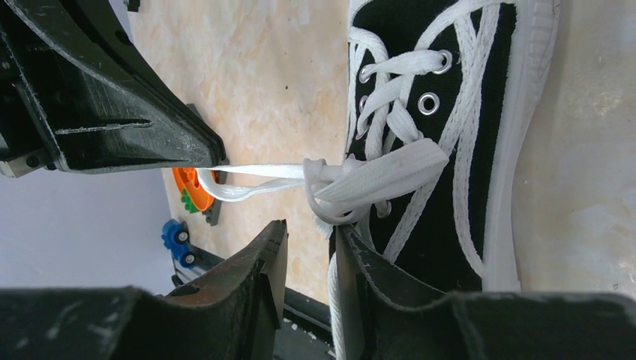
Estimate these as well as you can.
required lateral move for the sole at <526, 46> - Right
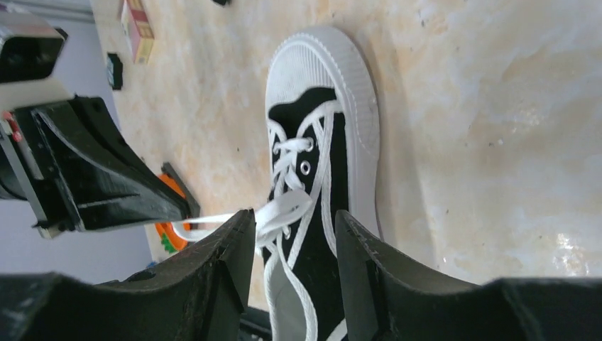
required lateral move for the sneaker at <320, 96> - Right
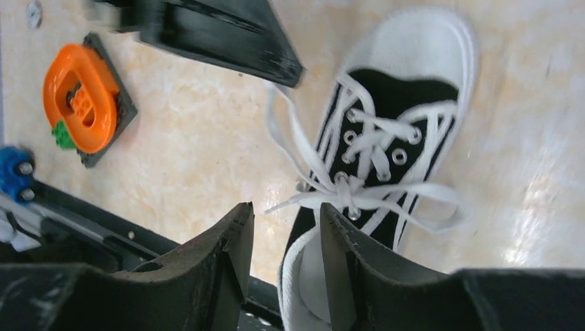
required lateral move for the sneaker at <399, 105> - Right
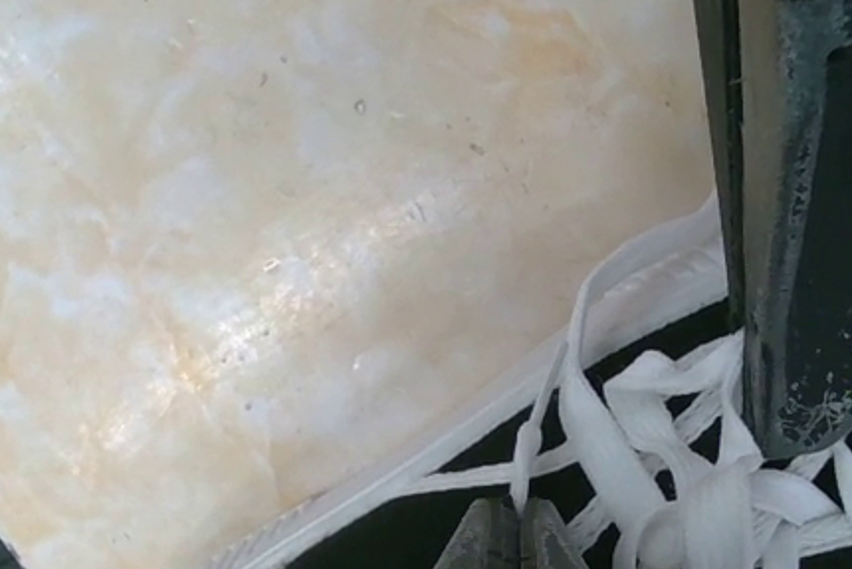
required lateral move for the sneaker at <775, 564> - Right
